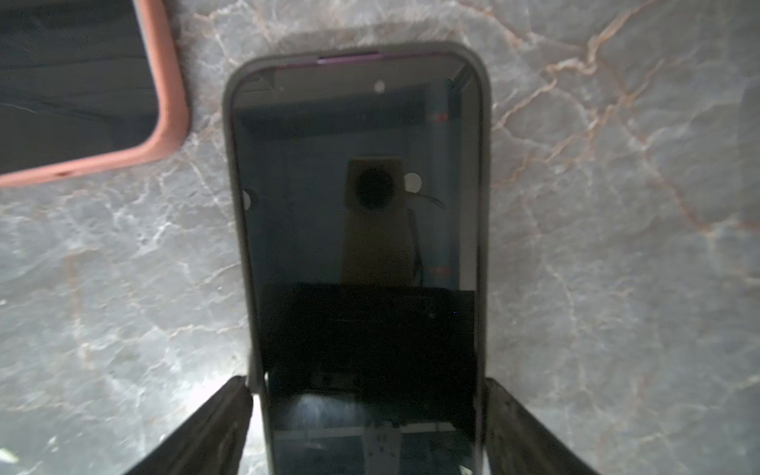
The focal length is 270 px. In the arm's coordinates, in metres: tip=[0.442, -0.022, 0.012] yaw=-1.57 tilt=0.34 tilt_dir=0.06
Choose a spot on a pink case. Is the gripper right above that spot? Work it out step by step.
Pink case: at (164, 141)
Going straight down, the gripper lands at: (368, 389)
Offset right in the image ≈ -0.060 m
Offset up in the image ≈ 0.078 m
Image right, in the arm's axes = (cos(yaw), sin(yaw)) = (cos(-1.57), sin(-1.57)) = (0.001, -1.000)
Image up, in the arm's axes = (-sin(yaw), cos(yaw)) = (1.000, 0.001)
Move = offset right × image right + offset up × image up = -0.060 × (0.001, -1.000) + 0.078 × (1.000, 0.001) = (0.078, 0.060) m
Target = tip + move = (0.442, -0.022) + (0.078, 0.060) = (0.520, 0.038) m
Distance to move = √(0.078² + 0.060²) = 0.098 m
Lined up (within 0.02 m)? 0.098 ≥ 0.02, so no
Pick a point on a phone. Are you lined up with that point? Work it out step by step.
Phone: at (93, 107)
Going straight down, the gripper lands at: (368, 389)
Offset right in the image ≈ -0.079 m
Offset up in the image ≈ 0.086 m
Image right, in the arm's axes = (cos(yaw), sin(yaw)) = (cos(-1.57), sin(-1.57)) = (0.001, -1.000)
Image up, in the arm's axes = (-sin(yaw), cos(yaw)) = (1.000, 0.001)
Move = offset right × image right + offset up × image up = -0.079 × (0.001, -1.000) + 0.086 × (1.000, 0.001) = (0.086, 0.079) m
Target = tip + move = (0.442, -0.022) + (0.086, 0.079) = (0.528, 0.057) m
Distance to move = √(0.086² + 0.079²) = 0.117 m
Lined up (within 0.02 m)? 0.117 ≥ 0.02, so no
